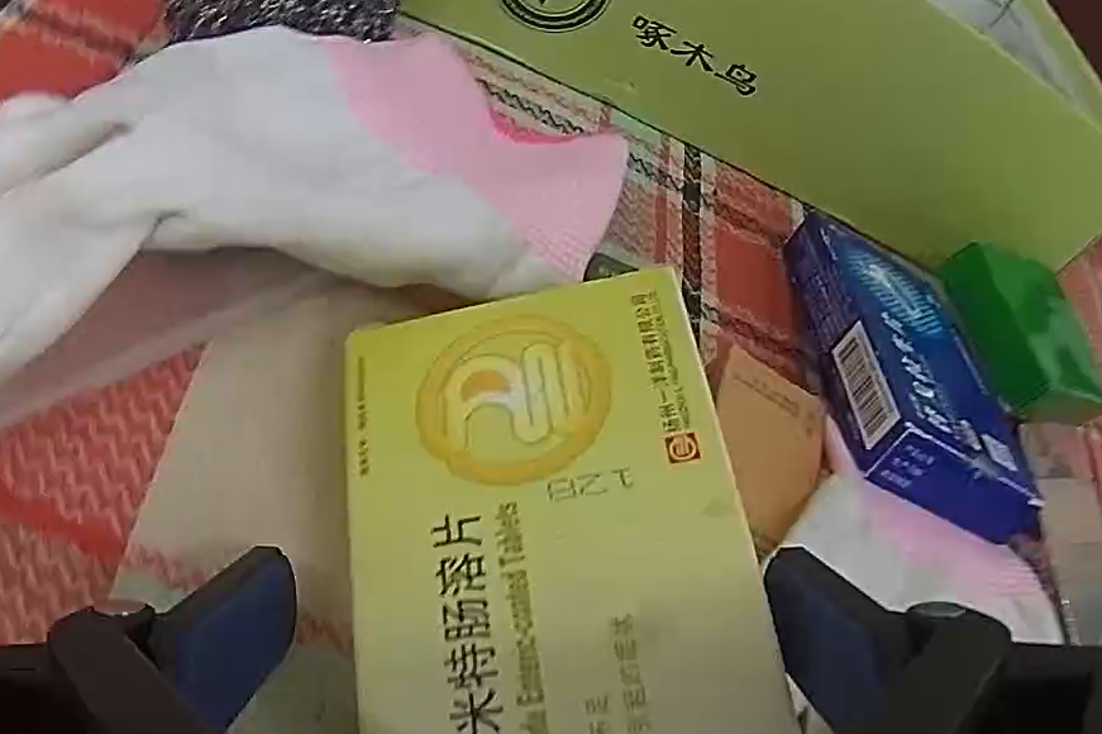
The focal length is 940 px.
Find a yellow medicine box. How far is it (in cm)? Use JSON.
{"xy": [554, 491], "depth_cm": 14.7}
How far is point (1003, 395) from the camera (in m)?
0.282
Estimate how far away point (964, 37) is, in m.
0.262
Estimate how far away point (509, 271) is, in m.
0.191
